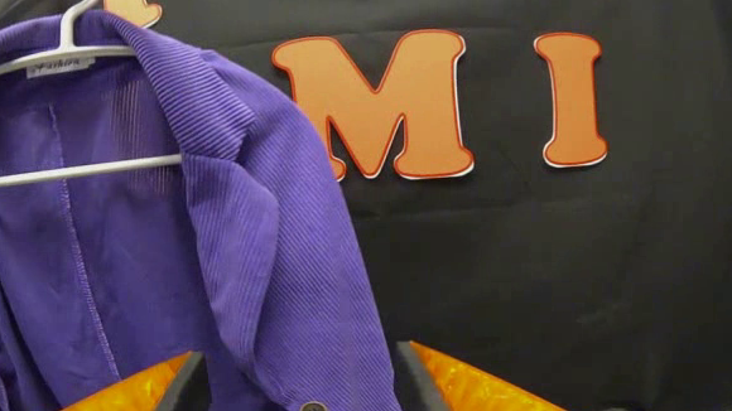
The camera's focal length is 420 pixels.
What's the camera depth reading for the surface at (119, 338)? Answer: 0.314 meters
depth of the surface at (130, 216) Answer: 0.290 meters
How far back from the lens is the surface at (222, 29)? Answer: 0.761 meters
What's the depth of the surface at (523, 162) in this frame? Answer: 0.818 meters
